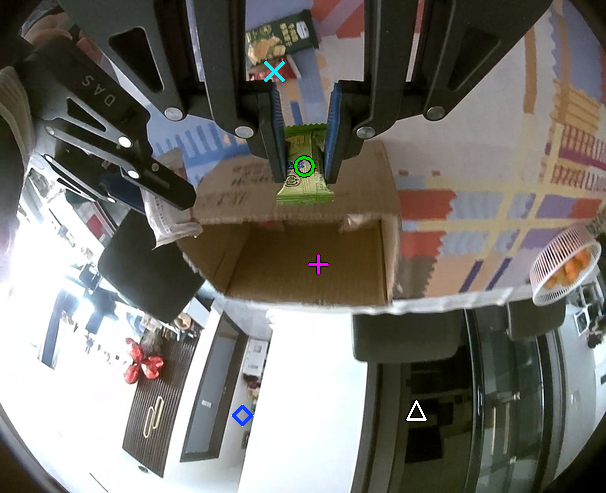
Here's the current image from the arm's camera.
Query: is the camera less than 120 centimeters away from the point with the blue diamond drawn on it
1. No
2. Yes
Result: 1. No
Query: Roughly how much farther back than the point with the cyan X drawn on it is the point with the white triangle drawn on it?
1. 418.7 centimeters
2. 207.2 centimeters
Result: 2. 207.2 centimeters
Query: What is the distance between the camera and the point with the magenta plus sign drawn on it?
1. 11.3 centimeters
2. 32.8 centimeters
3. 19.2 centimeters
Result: 2. 32.8 centimeters
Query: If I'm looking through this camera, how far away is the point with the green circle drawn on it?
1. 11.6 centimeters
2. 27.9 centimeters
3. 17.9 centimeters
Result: 1. 11.6 centimeters
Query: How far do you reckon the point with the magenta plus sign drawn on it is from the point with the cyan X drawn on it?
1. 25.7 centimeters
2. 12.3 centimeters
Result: 1. 25.7 centimeters
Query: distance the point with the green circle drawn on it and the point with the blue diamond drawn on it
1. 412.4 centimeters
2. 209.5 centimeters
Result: 1. 412.4 centimeters
